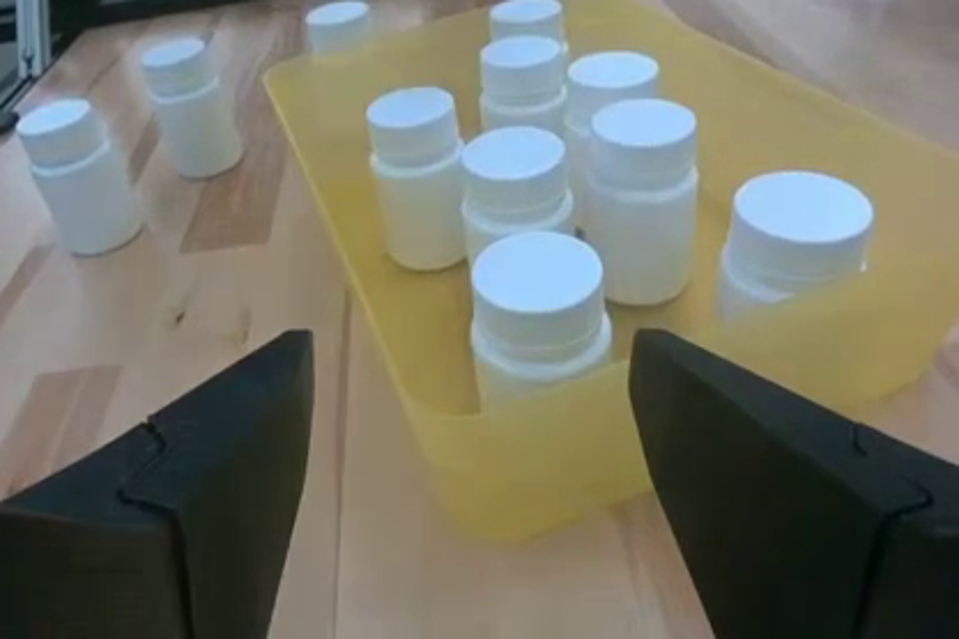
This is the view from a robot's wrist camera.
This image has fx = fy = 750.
The horizontal offset in the image from the tool tip to the yellow basket at x=534, y=458 is 0.02 m to the right.
The horizontal offset in the image from the tool tip to the bottle at x=642, y=143 is 0.07 m to the right.
Depth-wise, along the approach, the bottle at x=642, y=143 lies in front of the fingers by 0.15 m.
Counting only the direction the gripper points, the yellow basket at x=534, y=458 is ahead of the jaw tips by 0.06 m.
